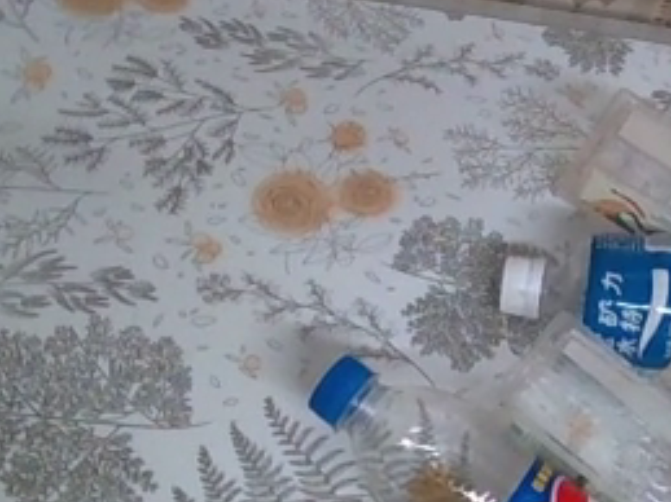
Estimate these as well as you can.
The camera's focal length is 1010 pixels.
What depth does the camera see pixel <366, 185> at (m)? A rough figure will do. Roughly 0.56 metres.
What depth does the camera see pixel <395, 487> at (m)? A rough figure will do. Roughly 0.47 metres.
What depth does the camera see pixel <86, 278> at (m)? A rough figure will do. Roughly 0.51 metres.
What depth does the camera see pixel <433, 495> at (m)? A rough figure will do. Roughly 0.47 metres.
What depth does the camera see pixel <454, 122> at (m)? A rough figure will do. Roughly 0.58 metres.
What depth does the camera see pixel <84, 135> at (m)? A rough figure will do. Roughly 0.55 metres.
